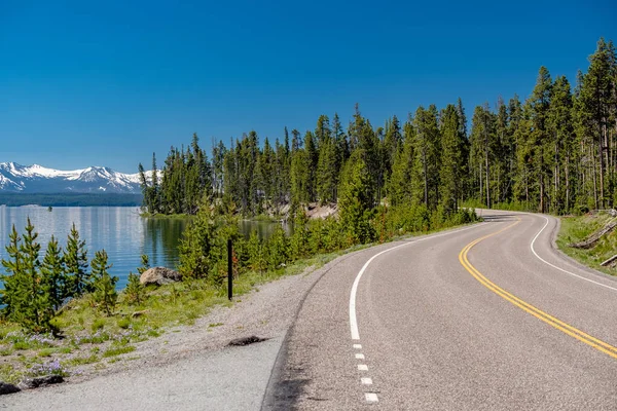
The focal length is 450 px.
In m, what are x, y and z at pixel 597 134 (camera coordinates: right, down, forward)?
(34.95, -8.63, 53.91)

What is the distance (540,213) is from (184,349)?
66868mm

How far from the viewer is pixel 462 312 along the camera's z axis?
1021cm

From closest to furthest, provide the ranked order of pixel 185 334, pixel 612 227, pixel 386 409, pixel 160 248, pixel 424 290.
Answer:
1. pixel 386 409
2. pixel 185 334
3. pixel 424 290
4. pixel 612 227
5. pixel 160 248

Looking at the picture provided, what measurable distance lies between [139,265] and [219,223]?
14683 mm

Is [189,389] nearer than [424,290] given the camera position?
Yes

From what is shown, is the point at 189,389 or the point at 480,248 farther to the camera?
the point at 480,248

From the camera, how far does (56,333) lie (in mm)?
15719

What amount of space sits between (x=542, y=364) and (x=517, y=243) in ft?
77.4

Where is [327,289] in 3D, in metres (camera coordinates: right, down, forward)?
(0.59, 2.58, 13.77)

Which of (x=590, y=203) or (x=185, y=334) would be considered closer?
(x=185, y=334)

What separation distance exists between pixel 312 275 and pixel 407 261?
196 inches

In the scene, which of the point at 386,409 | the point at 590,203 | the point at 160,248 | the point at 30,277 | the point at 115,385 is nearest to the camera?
the point at 386,409

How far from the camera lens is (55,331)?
15922 millimetres

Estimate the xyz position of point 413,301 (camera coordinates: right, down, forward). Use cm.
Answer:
(272, 248, 1152)

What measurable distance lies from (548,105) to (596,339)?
219 ft

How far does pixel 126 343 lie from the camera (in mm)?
10930

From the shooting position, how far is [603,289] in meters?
13.4

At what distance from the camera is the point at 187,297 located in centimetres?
1864

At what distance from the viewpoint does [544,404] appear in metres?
5.26

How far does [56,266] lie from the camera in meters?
27.2

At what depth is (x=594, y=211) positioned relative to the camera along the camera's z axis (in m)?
43.8

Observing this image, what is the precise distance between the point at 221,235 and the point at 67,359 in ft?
76.0
